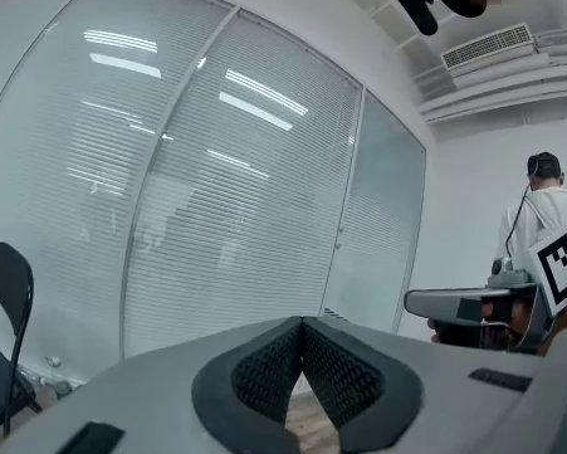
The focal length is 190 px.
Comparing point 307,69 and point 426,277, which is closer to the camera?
point 307,69

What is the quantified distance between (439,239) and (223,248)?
2.02 meters

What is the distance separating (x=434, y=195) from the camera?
1733 mm

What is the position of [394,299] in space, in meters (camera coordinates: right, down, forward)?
(1.036, 0.701, 1.560)

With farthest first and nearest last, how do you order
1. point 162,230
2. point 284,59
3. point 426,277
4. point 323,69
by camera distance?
1. point 426,277
2. point 323,69
3. point 284,59
4. point 162,230

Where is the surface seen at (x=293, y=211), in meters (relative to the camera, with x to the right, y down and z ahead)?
(0.057, -0.087, 1.089)

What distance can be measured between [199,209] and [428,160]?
7.675ft

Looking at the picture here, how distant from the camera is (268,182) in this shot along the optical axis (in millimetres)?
1023

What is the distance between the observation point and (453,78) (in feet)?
3.90

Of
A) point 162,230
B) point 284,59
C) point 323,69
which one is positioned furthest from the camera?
point 323,69

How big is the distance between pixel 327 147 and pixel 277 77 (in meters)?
0.56

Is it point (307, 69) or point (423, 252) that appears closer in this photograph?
point (307, 69)

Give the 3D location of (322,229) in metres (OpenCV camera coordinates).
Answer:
(0.245, 0.016, 1.175)

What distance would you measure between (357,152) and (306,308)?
3.785 ft

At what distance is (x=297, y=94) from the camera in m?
1.07

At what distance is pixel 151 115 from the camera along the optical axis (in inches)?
28.97

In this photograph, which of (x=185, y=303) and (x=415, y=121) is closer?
(x=185, y=303)

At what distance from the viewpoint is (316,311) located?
3.874 feet

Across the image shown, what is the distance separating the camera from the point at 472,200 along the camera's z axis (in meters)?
1.39

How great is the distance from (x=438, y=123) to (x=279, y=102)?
7.459 ft

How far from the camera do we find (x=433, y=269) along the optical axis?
1571mm

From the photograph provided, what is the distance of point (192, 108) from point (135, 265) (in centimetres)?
80.5

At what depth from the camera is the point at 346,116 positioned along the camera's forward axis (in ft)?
4.06
